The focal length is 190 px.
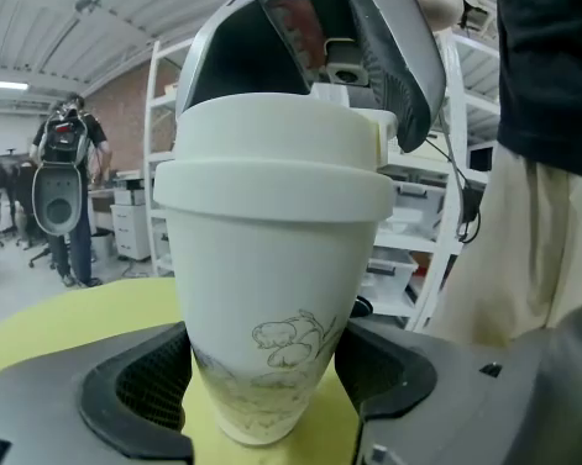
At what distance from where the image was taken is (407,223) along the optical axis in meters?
1.063

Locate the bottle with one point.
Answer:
[274,288]

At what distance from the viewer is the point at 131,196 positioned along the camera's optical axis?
1376 mm

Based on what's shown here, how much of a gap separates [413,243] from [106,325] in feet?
4.173

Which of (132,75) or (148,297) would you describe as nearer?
(148,297)

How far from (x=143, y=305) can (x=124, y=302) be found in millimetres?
35

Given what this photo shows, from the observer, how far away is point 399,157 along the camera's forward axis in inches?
34.69

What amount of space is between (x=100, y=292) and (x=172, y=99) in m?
1.410

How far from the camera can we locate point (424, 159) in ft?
2.841

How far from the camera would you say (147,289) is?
0.828ft

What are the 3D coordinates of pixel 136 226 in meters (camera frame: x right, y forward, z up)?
(-1.479, 1.439, 0.059)

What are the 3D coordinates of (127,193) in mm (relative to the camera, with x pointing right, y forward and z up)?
(-1552, 1373, 389)

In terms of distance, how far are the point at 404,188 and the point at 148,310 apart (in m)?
1.117

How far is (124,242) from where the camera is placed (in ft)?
4.890

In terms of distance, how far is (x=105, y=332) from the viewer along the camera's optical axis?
149 millimetres

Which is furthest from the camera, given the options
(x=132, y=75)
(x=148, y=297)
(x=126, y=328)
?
(x=132, y=75)

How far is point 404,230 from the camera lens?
3.547 ft

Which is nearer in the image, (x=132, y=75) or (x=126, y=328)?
(x=126, y=328)
